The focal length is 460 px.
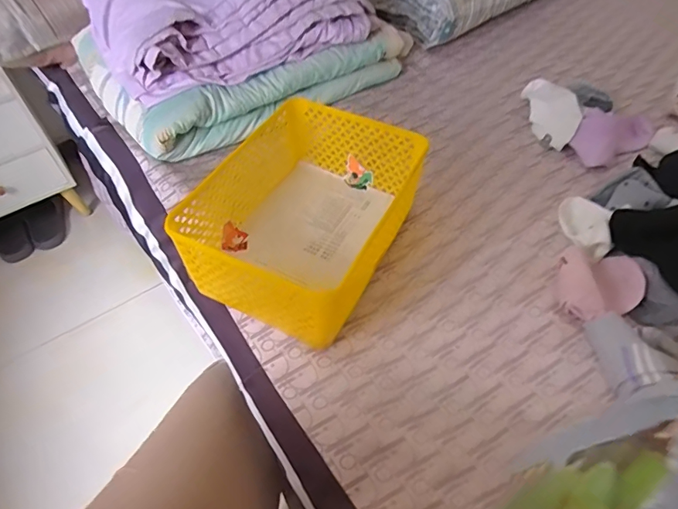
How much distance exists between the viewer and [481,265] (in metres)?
0.582

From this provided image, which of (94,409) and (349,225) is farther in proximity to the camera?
(94,409)

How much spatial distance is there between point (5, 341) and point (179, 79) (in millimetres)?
833

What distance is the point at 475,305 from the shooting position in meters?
0.551

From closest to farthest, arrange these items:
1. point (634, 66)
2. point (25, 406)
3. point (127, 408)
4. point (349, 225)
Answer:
point (349, 225), point (634, 66), point (25, 406), point (127, 408)

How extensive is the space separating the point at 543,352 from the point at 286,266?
1.029ft

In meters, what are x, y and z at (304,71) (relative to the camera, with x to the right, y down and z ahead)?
(-0.056, -0.293, 0.743)

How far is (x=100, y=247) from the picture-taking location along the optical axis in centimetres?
130.9

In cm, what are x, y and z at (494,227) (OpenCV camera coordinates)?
(20.7, -3.6, 62.2)

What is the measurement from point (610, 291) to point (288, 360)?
385 mm

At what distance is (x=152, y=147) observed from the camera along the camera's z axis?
68.2 cm

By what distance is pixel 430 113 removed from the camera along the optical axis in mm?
777

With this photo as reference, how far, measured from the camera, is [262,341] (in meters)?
0.533

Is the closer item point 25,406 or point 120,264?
point 25,406

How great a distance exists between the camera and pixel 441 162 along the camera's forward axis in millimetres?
701

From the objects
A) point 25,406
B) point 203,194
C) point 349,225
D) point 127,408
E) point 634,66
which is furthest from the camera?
point 127,408

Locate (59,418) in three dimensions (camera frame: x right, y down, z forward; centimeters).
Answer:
(-71.0, 41.5, 114.6)

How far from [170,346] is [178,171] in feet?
2.336

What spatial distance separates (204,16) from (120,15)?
0.488ft

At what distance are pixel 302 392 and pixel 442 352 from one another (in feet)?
0.531

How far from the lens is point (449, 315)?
0.542 metres

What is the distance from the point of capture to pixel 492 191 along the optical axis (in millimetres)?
663

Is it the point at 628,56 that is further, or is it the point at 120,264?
the point at 120,264
